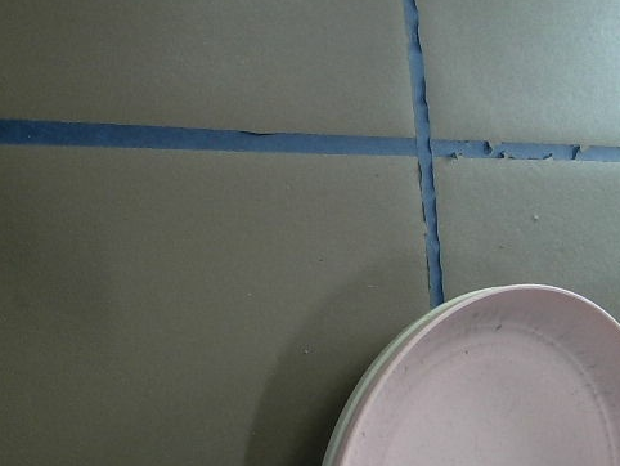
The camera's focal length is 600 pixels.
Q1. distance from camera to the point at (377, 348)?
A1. 29.9 cm

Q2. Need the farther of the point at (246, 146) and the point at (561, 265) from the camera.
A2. the point at (561, 265)

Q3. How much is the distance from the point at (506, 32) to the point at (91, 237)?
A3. 26.6 cm

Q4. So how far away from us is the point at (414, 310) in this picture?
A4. 31.2 cm

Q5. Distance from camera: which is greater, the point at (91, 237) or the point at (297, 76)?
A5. the point at (297, 76)

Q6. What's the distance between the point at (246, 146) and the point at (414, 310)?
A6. 12.1 cm

